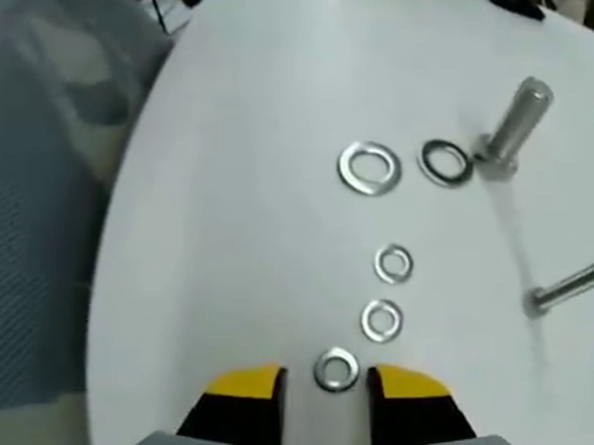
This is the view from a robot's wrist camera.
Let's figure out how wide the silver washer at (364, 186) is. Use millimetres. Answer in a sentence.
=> To grasp the silver washer at (364, 186), the gripper must open about 35 millimetres.
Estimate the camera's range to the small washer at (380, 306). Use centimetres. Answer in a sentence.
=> The small washer at (380, 306) lies at roughly 13.4 centimetres from the camera.
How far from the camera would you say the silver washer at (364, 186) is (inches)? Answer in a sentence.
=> The depth of the silver washer at (364, 186) is 6.4 inches.
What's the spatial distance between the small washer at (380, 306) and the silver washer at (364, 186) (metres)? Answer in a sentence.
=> The 3D distance between the small washer at (380, 306) and the silver washer at (364, 186) comes to 0.064 metres.
